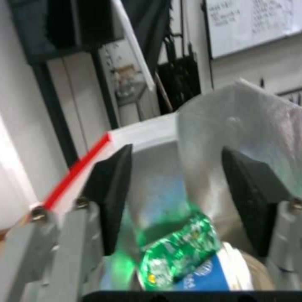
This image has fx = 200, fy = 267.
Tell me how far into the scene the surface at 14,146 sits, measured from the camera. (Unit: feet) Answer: 2.3
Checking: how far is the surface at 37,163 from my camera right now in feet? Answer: 2.6
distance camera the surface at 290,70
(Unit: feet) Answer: 8.0
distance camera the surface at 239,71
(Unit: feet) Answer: 8.2
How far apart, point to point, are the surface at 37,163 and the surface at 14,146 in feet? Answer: 0.3
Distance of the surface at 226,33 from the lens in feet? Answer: 6.9
